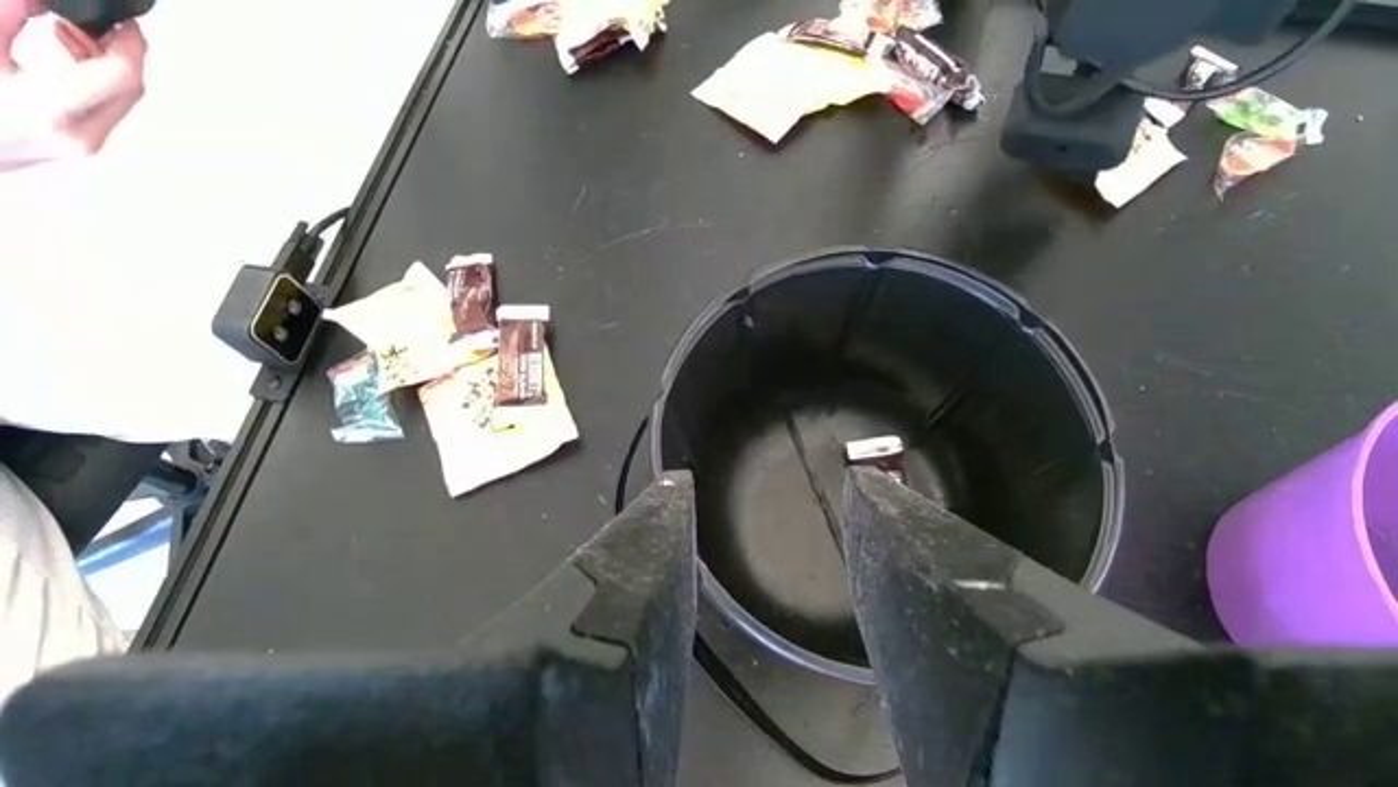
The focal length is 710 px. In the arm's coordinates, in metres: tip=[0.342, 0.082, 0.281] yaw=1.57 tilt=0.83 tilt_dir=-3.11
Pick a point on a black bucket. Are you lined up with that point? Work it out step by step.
Black bucket: at (870, 342)
Going straight down, the gripper lands at: (740, 639)
Gap right in the picture ≈ 0.072 m
Gap up in the picture ≈ 0.155 m
Picture right, in the arm's axes = (cos(yaw), sin(yaw)) = (cos(1.57), sin(1.57)) = (0.001, 1.000)
Picture up, in the arm's axes = (-sin(yaw), cos(yaw)) = (-1.000, 0.001)
Move = gap right × picture right + gap up × picture up = 0.072 × (0.001, 1.000) + 0.155 × (-1.000, 0.001) = (-0.155, 0.072) m
Goal = tip + move = (0.342, 0.082) + (-0.155, 0.072) = (0.187, 0.154) m
Distance to move = √((-0.155)² + 0.072²) = 0.171 m
Lined up (within 0.02 m)? 0.171 ≥ 0.02, so no
